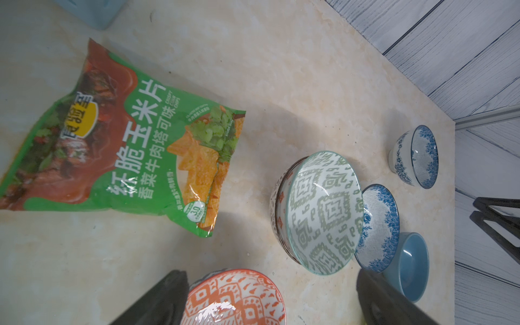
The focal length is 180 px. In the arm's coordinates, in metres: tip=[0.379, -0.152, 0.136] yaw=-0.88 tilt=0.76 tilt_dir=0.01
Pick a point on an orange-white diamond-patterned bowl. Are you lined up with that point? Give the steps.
Orange-white diamond-patterned bowl: at (237, 298)
Going straight down, the gripper lands at: (214, 234)
Error right in the image ≈ 0.028 m
Error up in the image ≈ -0.068 m
Image right, in the arm's axes = (cos(yaw), sin(yaw)) = (cos(-0.88), sin(-0.88)) = (0.637, -0.771)
Image up, in the arm's axes = (-sin(yaw), cos(yaw)) = (0.771, 0.637)
Move = error right * image right + error up * image up = 0.028 * (0.637, -0.771) + (-0.068) * (0.771, 0.637) = (-0.035, -0.065) m
New position = tip + move = (0.379, -0.152) + (-0.035, -0.065) = (0.344, -0.217) m
Length of the move = sqrt((-0.035)^2 + (-0.065)^2) = 0.074 m
Lined up (within 0.02 m)? 0.074 >= 0.02, so no
